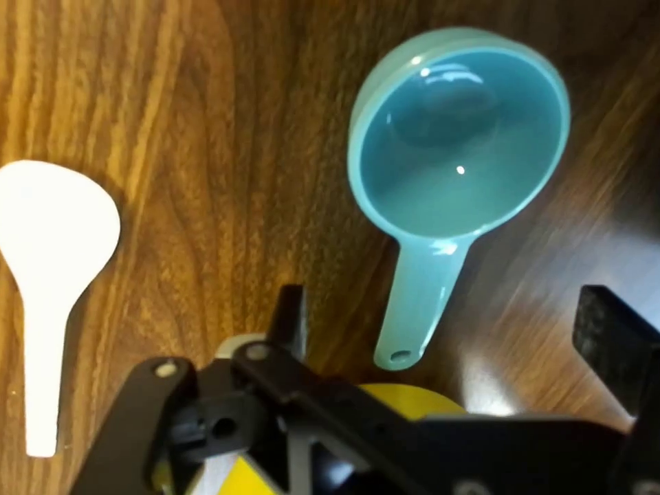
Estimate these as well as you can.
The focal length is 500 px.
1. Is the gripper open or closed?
The gripper is open, with its black fingers spread well apart.
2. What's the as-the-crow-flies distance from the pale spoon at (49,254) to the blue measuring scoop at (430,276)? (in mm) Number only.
130
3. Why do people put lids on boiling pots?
A lid traps heat, so the water boils faster and uses less energy.
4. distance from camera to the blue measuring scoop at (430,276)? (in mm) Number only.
183
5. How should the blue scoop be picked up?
Grip it by its narrow handle and lift it gently.
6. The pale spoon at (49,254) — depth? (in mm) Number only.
168
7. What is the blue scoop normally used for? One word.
Measuring
